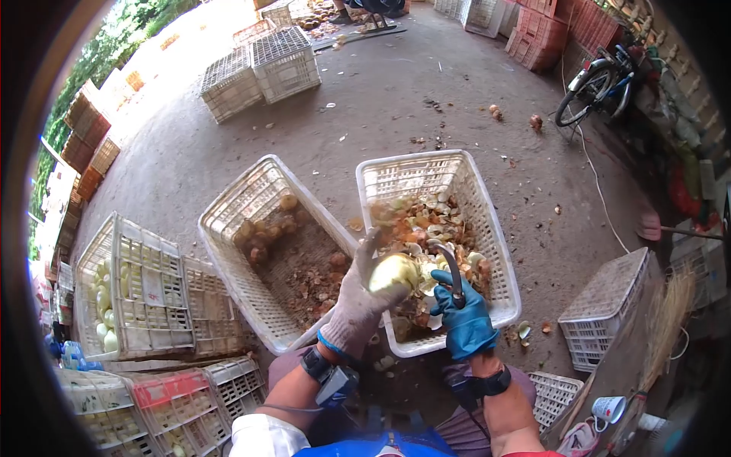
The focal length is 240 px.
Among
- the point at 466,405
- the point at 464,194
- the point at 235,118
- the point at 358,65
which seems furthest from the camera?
the point at 358,65

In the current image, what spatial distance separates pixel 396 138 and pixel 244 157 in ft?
2.531

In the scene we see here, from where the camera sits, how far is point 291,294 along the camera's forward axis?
77.8 cm

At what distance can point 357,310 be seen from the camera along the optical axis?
27.5 centimetres

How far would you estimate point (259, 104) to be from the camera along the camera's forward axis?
1089mm

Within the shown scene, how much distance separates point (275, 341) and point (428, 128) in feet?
3.523

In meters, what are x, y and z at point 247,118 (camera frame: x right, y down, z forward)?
(-0.796, -0.674, 1.044)

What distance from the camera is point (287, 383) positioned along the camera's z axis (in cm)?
26.3

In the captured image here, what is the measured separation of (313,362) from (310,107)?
4.033ft

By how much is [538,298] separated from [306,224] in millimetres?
990

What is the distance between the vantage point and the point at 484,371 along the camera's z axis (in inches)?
11.04

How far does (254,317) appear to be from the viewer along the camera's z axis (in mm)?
522

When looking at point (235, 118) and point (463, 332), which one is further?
point (235, 118)

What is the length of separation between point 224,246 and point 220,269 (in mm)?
172

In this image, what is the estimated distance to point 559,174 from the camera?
3.382 feet

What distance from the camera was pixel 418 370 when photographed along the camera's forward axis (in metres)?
0.735

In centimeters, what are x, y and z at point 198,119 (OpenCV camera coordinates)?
(-127.1, -79.0, 104.9)

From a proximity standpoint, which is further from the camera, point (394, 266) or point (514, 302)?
point (514, 302)

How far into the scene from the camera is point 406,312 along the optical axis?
603 millimetres

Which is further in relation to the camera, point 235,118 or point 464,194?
point 235,118

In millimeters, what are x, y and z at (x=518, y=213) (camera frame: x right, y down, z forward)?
(586, -98, 919)

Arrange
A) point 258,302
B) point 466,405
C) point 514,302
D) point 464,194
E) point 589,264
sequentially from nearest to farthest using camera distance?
point 466,405
point 514,302
point 258,302
point 464,194
point 589,264

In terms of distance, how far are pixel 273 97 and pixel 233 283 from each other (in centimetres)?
107.1
